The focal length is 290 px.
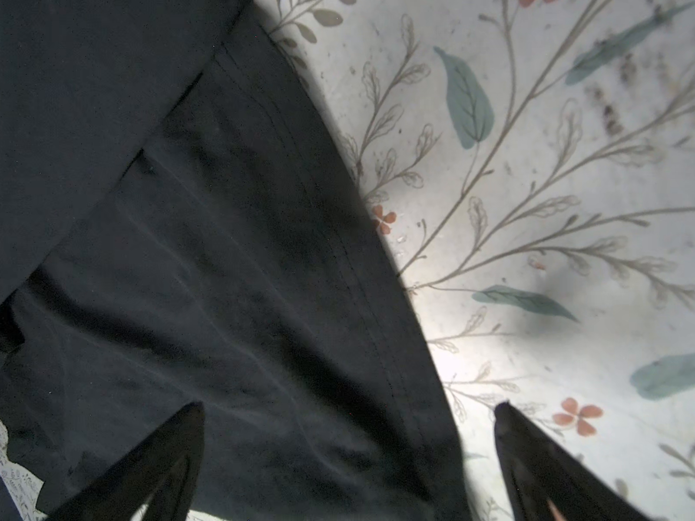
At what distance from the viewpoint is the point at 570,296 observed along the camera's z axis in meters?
0.10

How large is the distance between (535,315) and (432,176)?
63 mm

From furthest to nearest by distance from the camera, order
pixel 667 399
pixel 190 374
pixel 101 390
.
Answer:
pixel 101 390 → pixel 190 374 → pixel 667 399

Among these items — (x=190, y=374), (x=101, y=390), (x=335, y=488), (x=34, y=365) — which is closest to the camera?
(x=335, y=488)

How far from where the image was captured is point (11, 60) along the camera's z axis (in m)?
0.13

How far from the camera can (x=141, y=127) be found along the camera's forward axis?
0.14 meters

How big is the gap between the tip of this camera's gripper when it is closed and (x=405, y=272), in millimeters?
60

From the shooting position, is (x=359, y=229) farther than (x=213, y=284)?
No

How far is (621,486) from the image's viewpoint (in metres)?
0.11

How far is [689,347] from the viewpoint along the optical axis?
92 millimetres

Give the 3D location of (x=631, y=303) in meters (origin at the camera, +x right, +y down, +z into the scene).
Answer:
(0.094, 0.013, 0.096)

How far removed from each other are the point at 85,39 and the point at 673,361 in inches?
9.73

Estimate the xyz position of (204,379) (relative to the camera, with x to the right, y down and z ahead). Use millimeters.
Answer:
(-90, 70, 188)

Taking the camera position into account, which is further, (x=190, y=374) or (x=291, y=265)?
(x=190, y=374)

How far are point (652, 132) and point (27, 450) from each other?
0.66 m

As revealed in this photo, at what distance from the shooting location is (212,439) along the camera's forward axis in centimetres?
20.5

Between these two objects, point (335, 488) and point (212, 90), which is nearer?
point (212, 90)

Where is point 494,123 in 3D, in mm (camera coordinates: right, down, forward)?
(51, -45, 101)

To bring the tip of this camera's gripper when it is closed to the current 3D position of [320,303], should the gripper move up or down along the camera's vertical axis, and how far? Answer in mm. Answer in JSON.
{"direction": "up", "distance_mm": 29}

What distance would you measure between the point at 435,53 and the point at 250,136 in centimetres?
8.5

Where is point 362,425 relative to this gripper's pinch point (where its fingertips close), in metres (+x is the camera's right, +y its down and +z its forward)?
(0.007, 0.025, 0.046)

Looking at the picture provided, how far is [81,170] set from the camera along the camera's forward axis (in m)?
0.16

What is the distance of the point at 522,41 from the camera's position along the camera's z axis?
0.302 feet

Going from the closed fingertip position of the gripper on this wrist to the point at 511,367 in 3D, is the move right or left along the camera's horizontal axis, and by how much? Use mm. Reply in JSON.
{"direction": "right", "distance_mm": 66}

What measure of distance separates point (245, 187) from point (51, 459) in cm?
47.2

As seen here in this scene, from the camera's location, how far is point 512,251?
108 mm

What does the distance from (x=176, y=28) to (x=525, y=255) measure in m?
0.16
